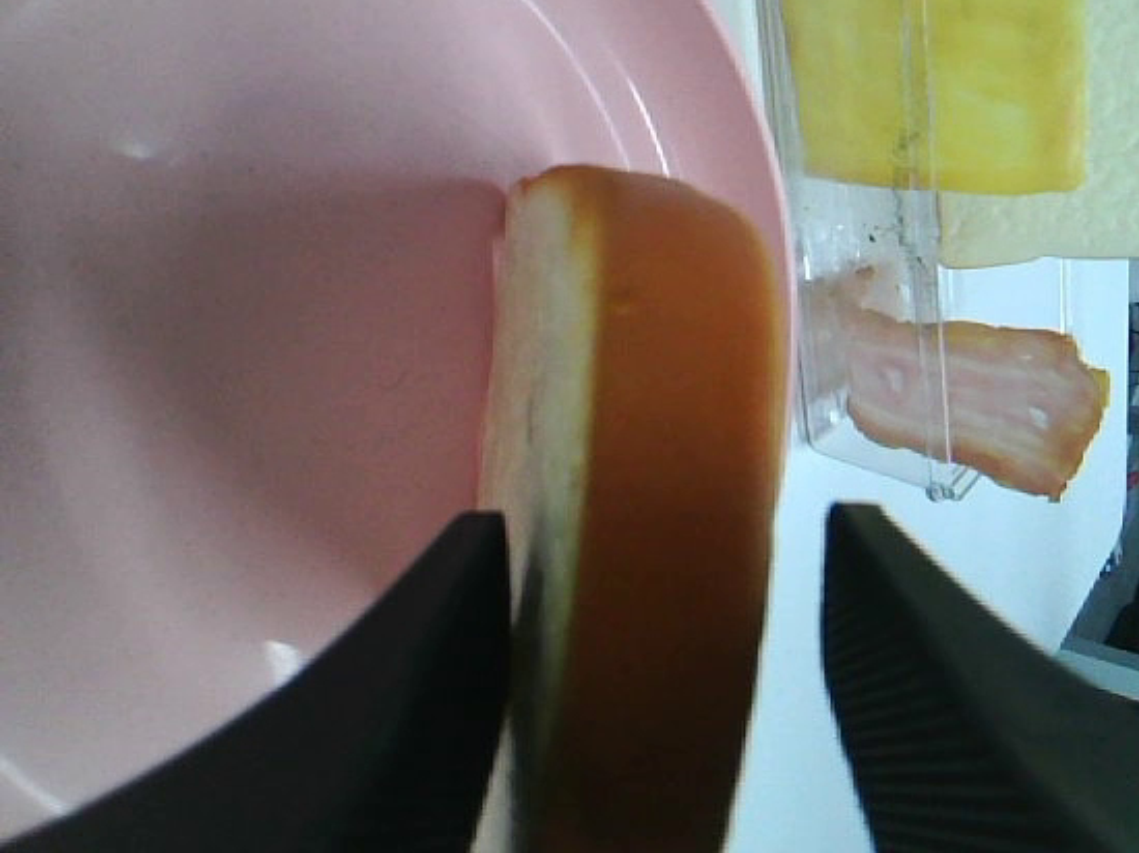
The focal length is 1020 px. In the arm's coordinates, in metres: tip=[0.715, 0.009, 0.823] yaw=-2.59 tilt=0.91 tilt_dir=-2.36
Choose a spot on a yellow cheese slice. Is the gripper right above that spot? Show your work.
Yellow cheese slice: pixel (1001, 56)
Spot straight below the gripper: (246, 432)
Offset right in the image ~ 0.171 m
Offset up in the image ~ 0.071 m
Image right, in the arm's axes = (cos(yaw), sin(yaw)) = (cos(-2.59), sin(-2.59)) = (-0.852, -0.524)
Image up, in the arm's axes = (-sin(yaw), cos(yaw)) = (0.524, -0.852)
Move = offset right * image right + offset up * image up = 0.171 * (-0.852, -0.524) + 0.071 * (0.524, -0.852) = (-0.108, -0.150) m
New position = tip + move = (0.715, 0.009) + (-0.108, -0.150) = (0.607, -0.141) m
Distance to move = sqrt((-0.108)**2 + (-0.150)**2) = 0.185 m
Lined up (within 0.02 m)? 0.185 >= 0.02, so no
